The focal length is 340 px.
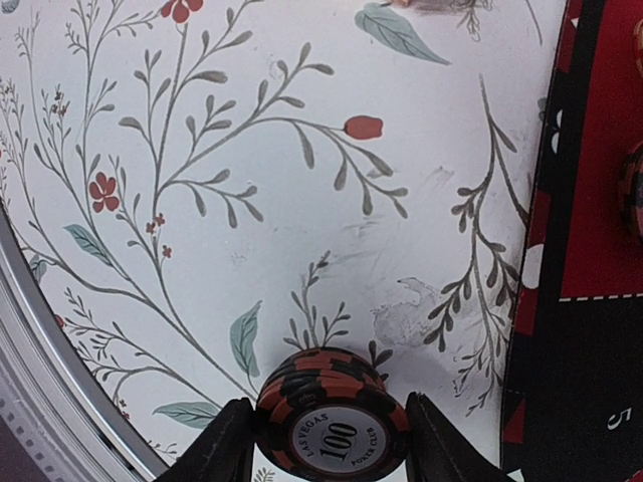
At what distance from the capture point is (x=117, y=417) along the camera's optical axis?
0.412 feet

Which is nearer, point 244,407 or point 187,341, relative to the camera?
point 244,407

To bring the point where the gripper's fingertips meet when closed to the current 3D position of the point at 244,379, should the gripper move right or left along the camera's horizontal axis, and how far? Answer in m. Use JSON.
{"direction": "left", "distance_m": 0.029}

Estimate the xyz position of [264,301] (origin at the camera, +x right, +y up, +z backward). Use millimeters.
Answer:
(-19, -20, -107)

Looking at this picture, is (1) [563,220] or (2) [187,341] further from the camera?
(2) [187,341]

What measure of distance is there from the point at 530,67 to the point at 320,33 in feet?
0.221

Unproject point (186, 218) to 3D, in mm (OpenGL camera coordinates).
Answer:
(-45, 7, -106)

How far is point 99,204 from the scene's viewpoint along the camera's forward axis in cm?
11.1

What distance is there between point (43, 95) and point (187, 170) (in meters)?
0.091

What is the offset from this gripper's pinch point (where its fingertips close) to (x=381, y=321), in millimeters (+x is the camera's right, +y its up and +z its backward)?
(16, 27, -9)

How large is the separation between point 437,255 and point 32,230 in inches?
6.64

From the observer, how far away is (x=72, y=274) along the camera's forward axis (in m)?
0.117

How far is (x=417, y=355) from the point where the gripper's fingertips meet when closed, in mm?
34

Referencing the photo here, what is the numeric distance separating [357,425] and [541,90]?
0.369ft

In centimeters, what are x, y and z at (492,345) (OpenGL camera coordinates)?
(5.5, -3.5, -9.9)

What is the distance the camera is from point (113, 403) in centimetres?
12.5

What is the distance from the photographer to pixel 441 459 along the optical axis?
6.2 centimetres

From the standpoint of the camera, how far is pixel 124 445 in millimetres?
128

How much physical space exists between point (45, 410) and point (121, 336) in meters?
0.100

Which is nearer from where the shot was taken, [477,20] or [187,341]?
[477,20]

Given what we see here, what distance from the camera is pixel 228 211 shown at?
0.104m

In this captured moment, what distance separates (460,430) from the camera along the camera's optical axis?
105 mm

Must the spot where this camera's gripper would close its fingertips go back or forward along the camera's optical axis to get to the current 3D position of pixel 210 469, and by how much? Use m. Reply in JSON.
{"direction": "back", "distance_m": 0.034}

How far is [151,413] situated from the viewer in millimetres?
122
